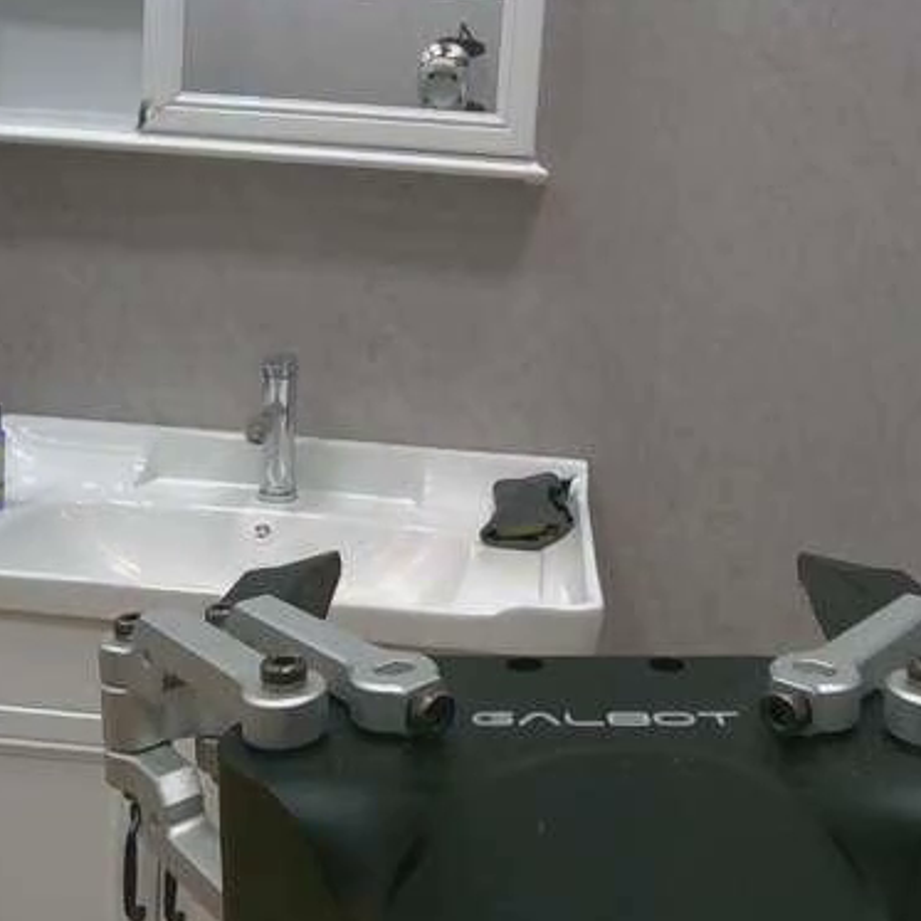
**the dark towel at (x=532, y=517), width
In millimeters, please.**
The dark towel at (x=532, y=517) is roughly 92 mm across.

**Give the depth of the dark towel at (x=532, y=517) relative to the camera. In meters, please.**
From where the picture was taken, the dark towel at (x=532, y=517) is about 1.139 m away.

